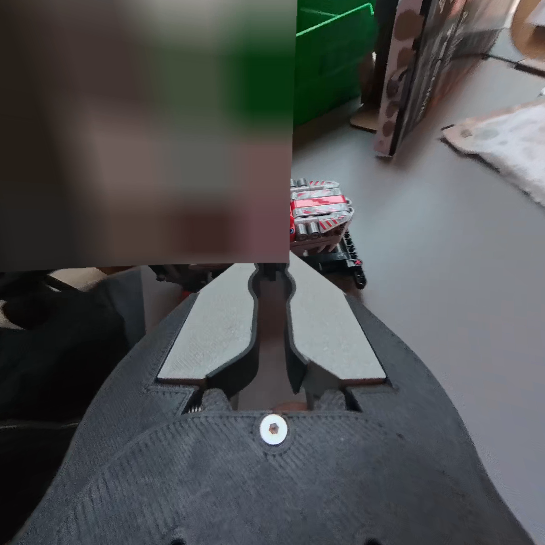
Q1. From the camera's viewpoint, is pixel (391,132) closer in than pixel (168,329)?
A1. no

Q2. Ranking pixel (404,131) and pixel (12,361) by distance from the camera, which comes out farther?
A2. pixel (404,131)

Q3. Farther one, pixel (538,25) or pixel (357,295)?
A3. pixel (538,25)

Q4. what is distance of pixel (182,371) to the camera
A4. around 6.5 centimetres

Q5. dist pixel (168,329) to pixel (538,25)?
A5. around 43.5 centimetres

